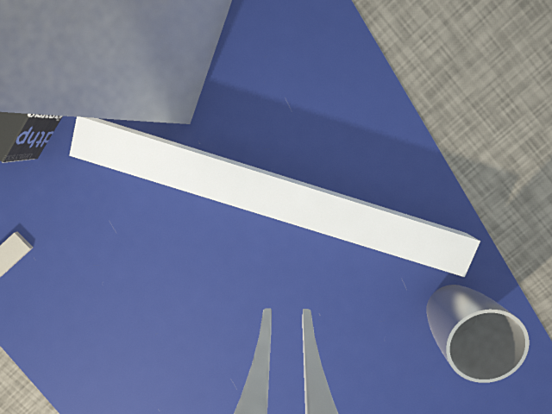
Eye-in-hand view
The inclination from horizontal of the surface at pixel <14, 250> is 0 deg.
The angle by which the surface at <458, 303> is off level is 87 deg.
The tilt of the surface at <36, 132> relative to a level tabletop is 90 deg.
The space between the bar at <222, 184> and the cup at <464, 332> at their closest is 0.4 inches.
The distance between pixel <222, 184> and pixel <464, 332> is 8.2 inches.
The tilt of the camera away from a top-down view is 12 deg.
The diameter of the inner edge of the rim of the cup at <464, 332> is 1.8 inches.
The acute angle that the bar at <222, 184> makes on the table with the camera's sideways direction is 17 deg.
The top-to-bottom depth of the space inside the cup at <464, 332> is 1.8 inches.
